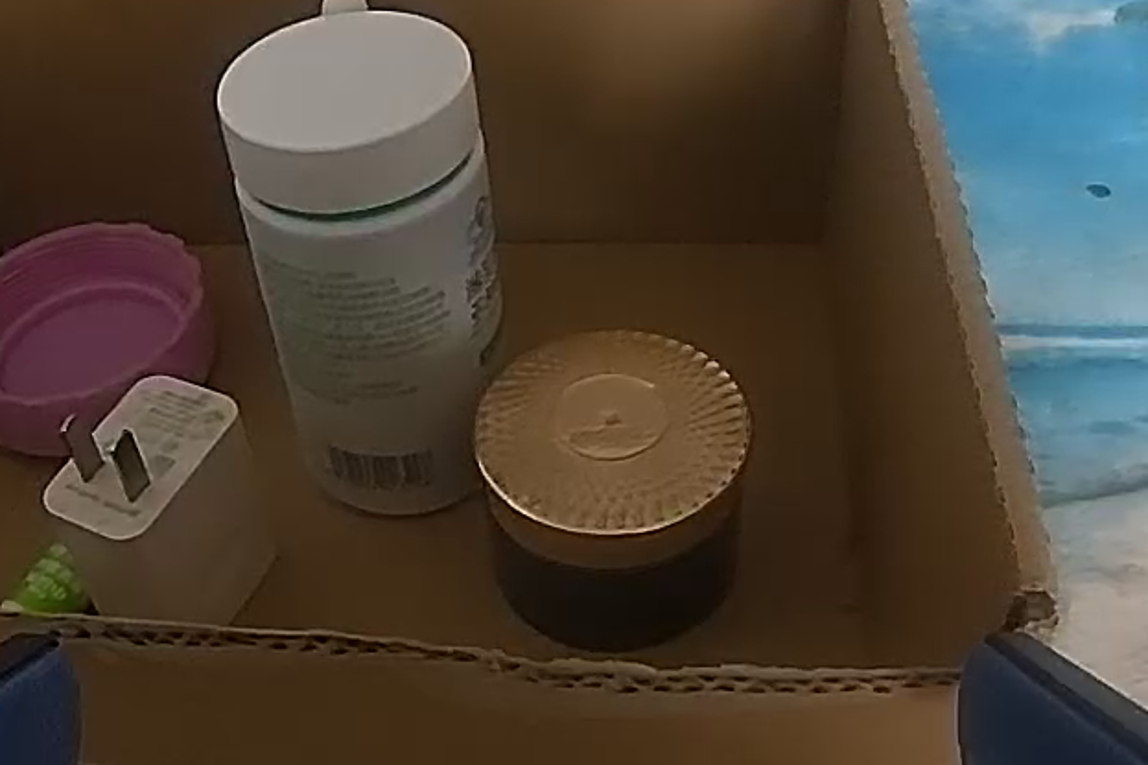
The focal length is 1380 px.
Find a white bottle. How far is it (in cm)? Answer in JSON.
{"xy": [354, 131], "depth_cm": 24.6}
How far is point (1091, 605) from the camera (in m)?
0.276
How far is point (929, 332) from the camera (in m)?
0.213
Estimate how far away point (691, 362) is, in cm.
27.8
